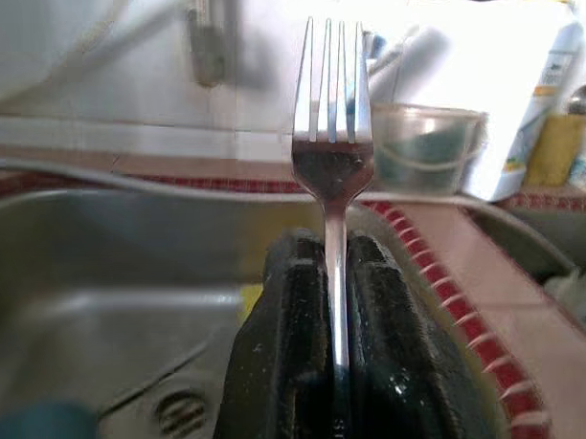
How much more depth does the spot at pixel x=252, y=86 have than the spot at pixel x=584, y=386, in centimetres? Digits only. 23
The spot at pixel x=437, y=96 or the spot at pixel x=333, y=60, farther from camera? spot at pixel x=437, y=96
If I'm looking through this camera, how far away is the spot at pixel x=534, y=22, in centimetres? Digits only. 37
Ranking the spot at pixel x=212, y=288 and the spot at pixel x=306, y=316 by distance from the camera, which comes out farther? spot at pixel x=212, y=288
If I drew a straight line from the spot at pixel x=534, y=22 to the spot at pixel x=212, y=288, how long would it be, in centimetres? Digits only. 44
how far is it the spot at pixel x=437, y=96 to the spot at pixel x=584, y=386
(Unit: centimetres) Digits only. 37
Based on this photo, what's the distance between the spot at pixel x=252, y=86 and the spot at pixel x=333, y=60, in centimetres? Digits only. 36
